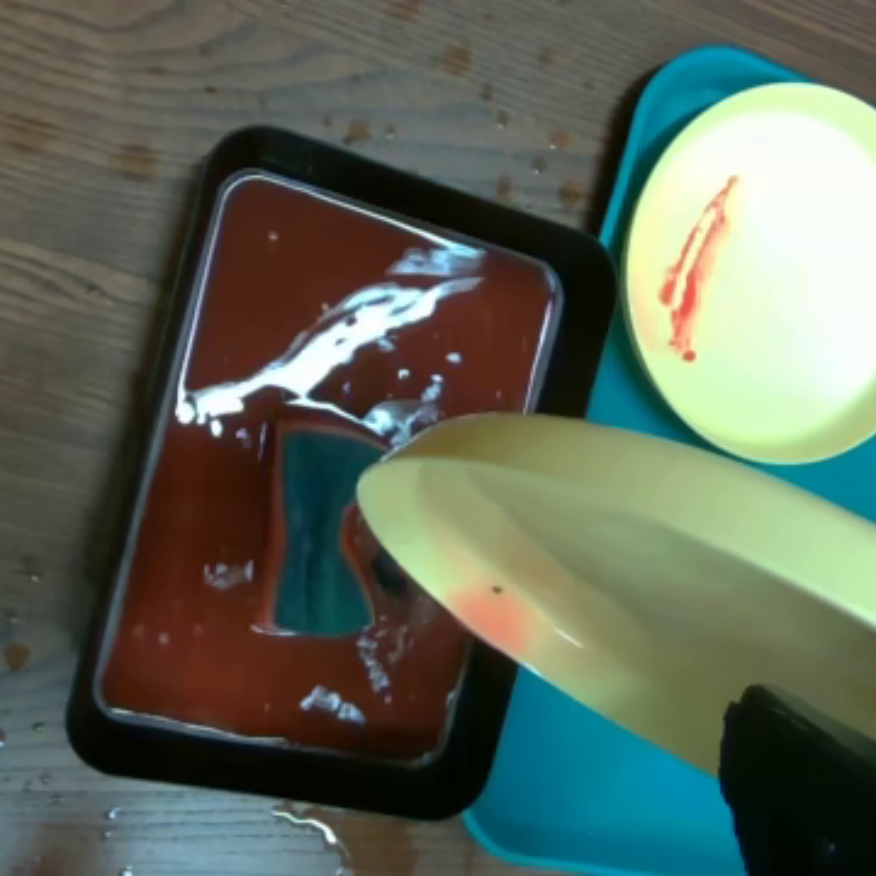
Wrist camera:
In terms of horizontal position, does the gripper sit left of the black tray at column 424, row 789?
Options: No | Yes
Yes
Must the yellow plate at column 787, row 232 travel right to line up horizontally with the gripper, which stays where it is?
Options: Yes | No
No
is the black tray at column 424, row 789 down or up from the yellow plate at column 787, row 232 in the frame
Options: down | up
down
